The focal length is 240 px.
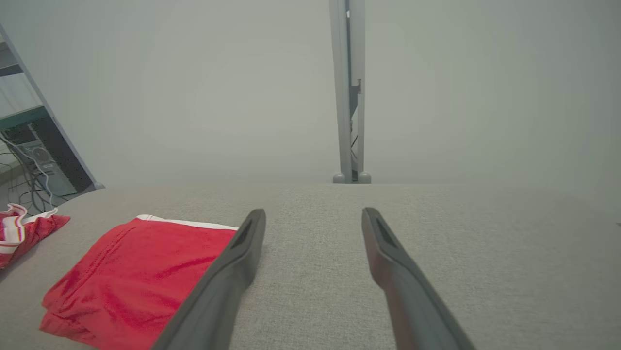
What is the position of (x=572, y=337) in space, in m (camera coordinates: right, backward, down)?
(0.218, -0.186, 0.119)

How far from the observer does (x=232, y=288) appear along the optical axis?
2.87 inches

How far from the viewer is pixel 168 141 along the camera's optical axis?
776 millimetres

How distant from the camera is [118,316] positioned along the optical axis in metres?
0.193

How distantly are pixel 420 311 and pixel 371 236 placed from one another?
0.111ft

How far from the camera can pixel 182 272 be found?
239 millimetres

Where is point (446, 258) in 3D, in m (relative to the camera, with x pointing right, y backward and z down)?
(0.152, -0.268, 0.072)

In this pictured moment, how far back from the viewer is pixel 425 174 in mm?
694

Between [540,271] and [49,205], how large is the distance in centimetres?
202.1

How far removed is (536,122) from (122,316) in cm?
83.8

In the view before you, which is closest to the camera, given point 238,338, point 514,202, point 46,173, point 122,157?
point 238,338

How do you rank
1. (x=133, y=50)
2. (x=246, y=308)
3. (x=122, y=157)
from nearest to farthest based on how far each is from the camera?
(x=246, y=308) < (x=133, y=50) < (x=122, y=157)

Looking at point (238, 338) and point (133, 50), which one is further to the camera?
point (133, 50)

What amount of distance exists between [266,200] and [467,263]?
0.305 m

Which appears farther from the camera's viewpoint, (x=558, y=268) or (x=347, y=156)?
(x=347, y=156)

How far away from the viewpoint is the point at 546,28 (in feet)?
1.512

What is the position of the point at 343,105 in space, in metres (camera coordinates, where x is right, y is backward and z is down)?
(0.087, -0.637, -0.238)

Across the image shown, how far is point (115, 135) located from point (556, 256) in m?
1.119

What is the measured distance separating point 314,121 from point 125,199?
1.601ft

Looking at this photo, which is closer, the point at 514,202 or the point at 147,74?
the point at 514,202

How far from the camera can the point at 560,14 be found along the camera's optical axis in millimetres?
443

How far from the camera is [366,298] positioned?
0.773 ft

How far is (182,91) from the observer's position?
67.9 cm
